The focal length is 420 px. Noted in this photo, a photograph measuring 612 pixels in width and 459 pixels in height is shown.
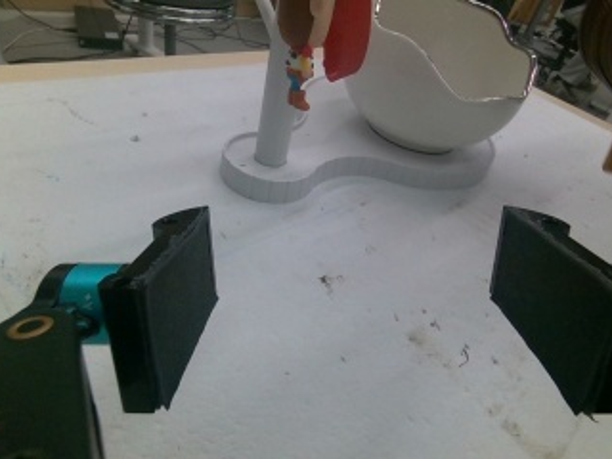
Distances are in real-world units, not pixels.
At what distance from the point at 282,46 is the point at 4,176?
0.157 metres

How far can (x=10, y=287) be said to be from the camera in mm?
168

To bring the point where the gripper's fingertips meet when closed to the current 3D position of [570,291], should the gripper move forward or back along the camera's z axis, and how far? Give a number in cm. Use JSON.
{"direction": "back", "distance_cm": 3.5}

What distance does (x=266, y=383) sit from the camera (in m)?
0.160

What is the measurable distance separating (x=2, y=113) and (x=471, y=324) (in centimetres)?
29.9

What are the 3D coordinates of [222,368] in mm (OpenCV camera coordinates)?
(-32, 54, 161)

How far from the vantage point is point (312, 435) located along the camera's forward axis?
0.149 m

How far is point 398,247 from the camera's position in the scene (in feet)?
0.785

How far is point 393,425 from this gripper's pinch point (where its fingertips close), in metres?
0.083

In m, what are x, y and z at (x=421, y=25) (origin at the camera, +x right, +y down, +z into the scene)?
(0.089, -0.157, 0.315)

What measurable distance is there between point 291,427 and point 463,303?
0.379 feet

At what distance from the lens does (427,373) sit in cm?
17.8

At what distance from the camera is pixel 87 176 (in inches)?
9.03

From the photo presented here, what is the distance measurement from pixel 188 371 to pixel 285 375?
0.037 meters

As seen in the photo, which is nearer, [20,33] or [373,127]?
[373,127]

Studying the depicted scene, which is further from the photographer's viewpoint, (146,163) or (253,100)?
(253,100)

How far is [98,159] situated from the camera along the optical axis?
243 millimetres

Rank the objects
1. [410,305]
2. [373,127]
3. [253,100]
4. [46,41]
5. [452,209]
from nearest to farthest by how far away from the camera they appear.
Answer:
[410,305] → [452,209] → [373,127] → [253,100] → [46,41]

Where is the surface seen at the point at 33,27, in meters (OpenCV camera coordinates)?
(-1.210, -0.898, 1.867)

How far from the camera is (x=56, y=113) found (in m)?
0.270

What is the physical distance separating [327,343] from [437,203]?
0.486 ft

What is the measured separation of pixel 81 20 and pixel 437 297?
7.394ft

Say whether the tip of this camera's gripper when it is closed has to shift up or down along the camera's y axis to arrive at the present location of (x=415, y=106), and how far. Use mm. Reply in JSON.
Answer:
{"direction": "up", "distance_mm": 86}

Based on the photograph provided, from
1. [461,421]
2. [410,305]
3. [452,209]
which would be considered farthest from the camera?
[452,209]

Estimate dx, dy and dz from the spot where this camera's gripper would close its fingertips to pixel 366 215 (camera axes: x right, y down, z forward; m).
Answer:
(0.025, -0.016, 0.143)

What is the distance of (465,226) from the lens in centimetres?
27.1
